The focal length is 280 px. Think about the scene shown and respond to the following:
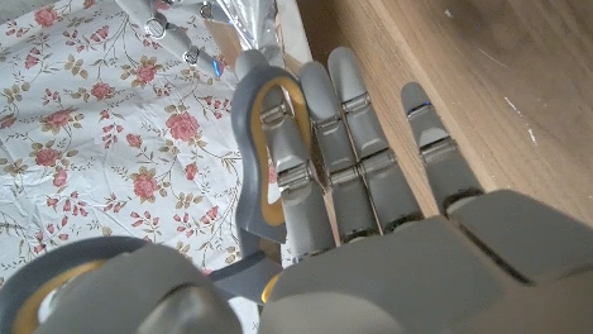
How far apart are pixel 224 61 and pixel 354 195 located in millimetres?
869

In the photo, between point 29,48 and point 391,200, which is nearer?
point 391,200

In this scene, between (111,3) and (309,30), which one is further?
(111,3)

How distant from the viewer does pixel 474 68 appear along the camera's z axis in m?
0.185

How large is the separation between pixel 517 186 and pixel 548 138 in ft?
0.150

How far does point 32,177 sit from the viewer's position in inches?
29.47

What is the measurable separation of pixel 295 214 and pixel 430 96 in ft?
0.614

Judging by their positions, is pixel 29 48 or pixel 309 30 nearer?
pixel 309 30

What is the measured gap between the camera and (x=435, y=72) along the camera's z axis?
215 mm

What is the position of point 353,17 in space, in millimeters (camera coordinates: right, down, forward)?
(56, -134, 271)

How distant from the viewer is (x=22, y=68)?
821 mm

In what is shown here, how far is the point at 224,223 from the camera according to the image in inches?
30.91

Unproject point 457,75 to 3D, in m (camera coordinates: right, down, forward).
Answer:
(0.118, -0.062, 0.199)

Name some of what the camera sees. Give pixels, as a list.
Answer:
- scissors (267,148)

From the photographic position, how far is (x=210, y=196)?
80.3 cm

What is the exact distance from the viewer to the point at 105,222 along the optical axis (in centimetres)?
75.2

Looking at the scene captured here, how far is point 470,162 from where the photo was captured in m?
0.225

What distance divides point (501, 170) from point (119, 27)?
1.017 m
